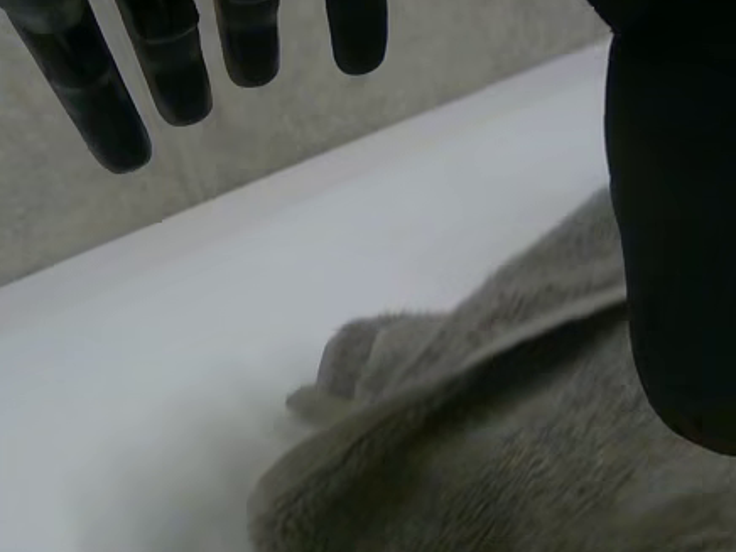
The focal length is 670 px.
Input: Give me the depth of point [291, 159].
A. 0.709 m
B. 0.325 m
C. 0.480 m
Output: A
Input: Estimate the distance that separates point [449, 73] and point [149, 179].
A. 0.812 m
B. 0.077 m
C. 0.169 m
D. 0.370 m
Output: D
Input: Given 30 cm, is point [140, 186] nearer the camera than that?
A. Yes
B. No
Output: B
